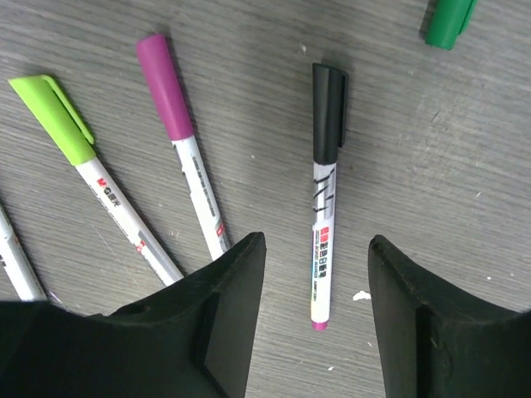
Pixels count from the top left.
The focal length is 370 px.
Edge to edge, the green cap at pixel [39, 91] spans 1.4 centimetres.
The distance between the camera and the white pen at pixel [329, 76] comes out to 14.4 centimetres.
